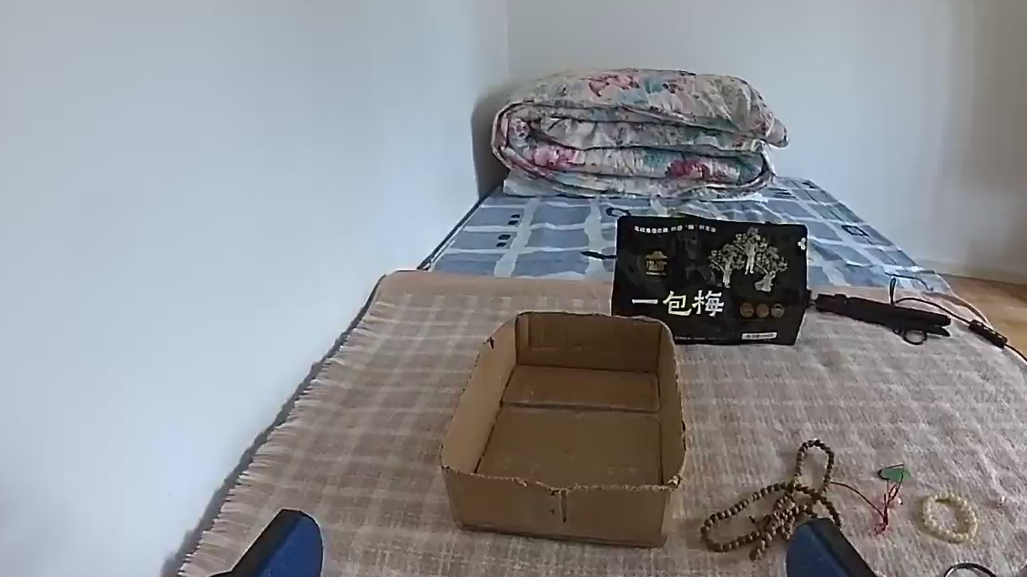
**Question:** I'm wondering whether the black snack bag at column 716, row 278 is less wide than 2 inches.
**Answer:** no

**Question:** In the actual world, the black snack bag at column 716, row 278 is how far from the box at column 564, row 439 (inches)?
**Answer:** 11.1 inches

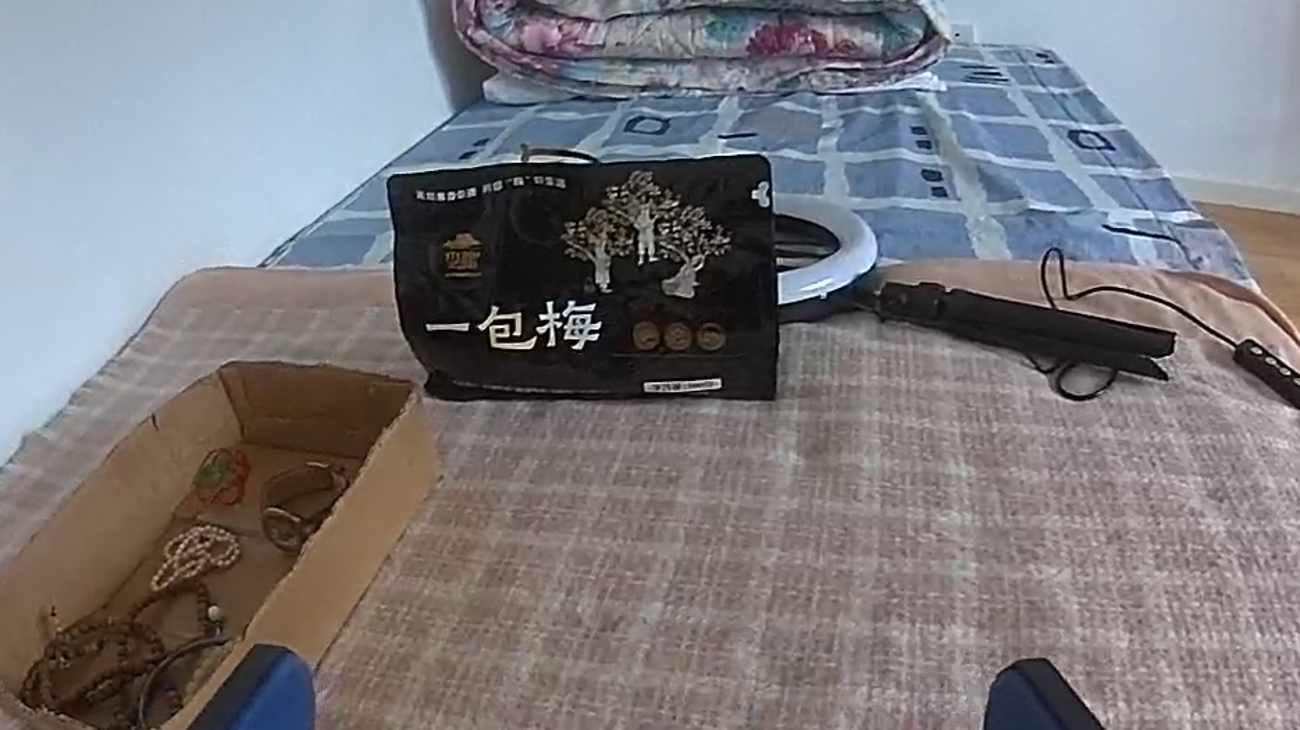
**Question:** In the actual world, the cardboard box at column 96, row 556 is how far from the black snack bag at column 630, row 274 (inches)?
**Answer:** 14.1 inches

